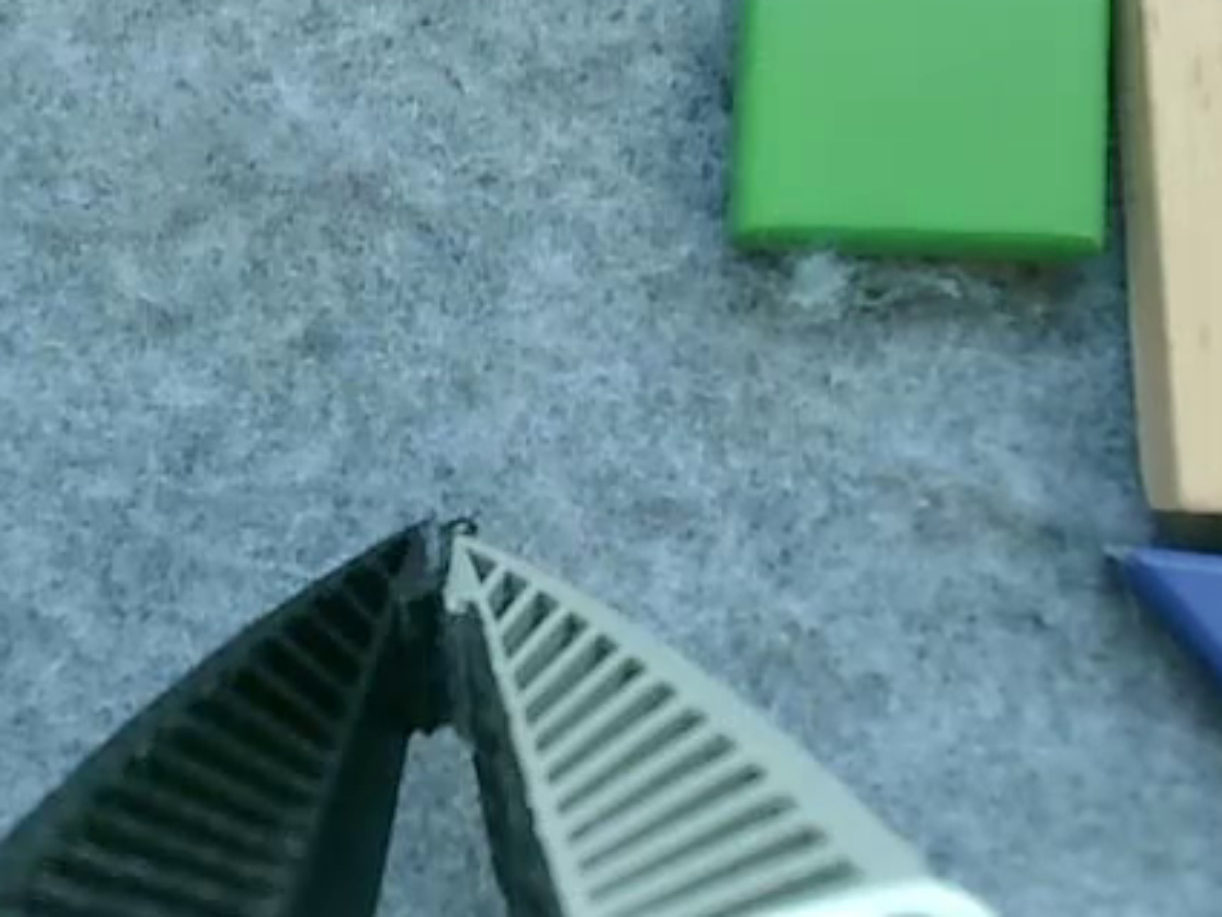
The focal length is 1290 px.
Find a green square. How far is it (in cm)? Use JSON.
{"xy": [921, 70], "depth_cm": 12.4}
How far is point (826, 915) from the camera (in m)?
0.075
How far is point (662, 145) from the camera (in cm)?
13.3
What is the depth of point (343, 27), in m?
0.137
